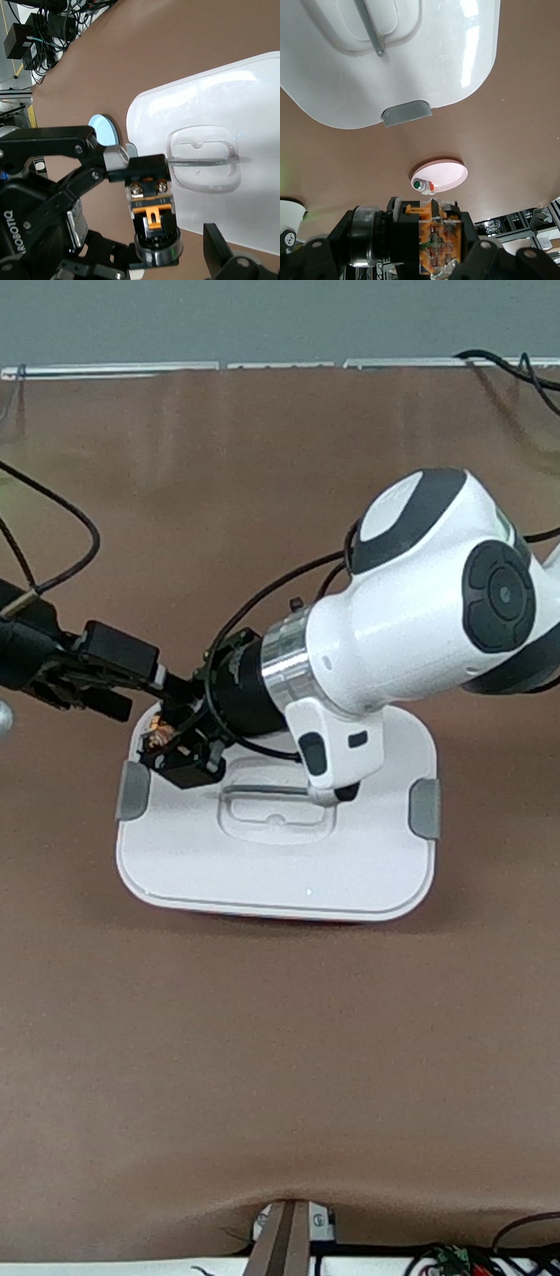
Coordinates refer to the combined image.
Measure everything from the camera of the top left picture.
Measured from the camera, the orange switch seen at [153, 209] is 6.0 inches away.
To center the orange switch seen at [153, 209] on the tool axis, the gripper moves 0.6 inches to the right and 0.7 inches up.
